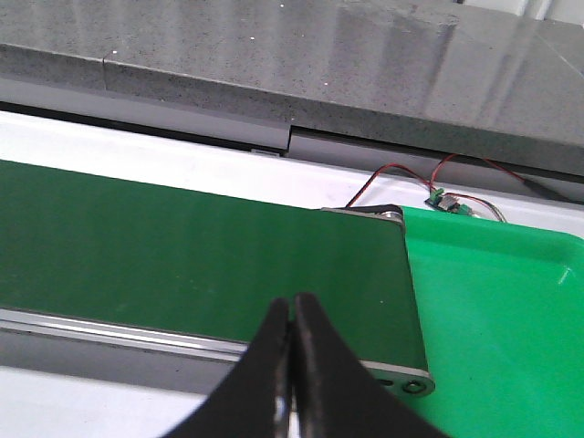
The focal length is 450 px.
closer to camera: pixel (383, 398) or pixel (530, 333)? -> Pixel (383, 398)
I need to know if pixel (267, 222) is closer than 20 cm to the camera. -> No
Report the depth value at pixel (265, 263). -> 35.2 cm
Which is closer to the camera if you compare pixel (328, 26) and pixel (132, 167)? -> Pixel (132, 167)
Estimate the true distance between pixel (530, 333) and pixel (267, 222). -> 26.3 cm
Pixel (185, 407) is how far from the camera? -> 32.8 cm
